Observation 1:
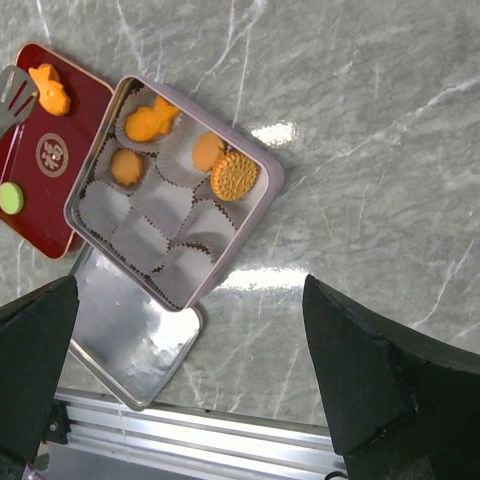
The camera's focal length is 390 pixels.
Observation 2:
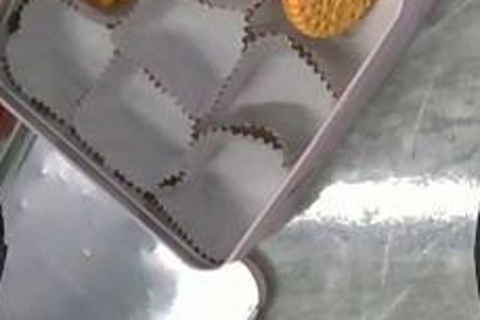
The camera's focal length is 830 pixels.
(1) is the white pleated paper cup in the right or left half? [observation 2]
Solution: left
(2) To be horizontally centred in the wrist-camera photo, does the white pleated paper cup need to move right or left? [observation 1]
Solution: right
